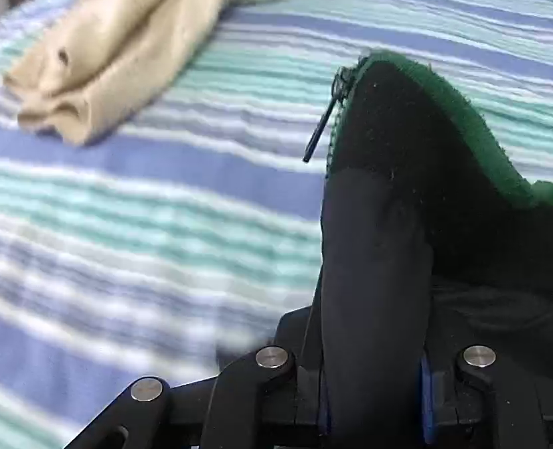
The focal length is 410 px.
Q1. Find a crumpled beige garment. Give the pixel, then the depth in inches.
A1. x=160, y=23, 18.5 in

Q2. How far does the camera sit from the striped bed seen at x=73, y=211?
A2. about 11.4 in

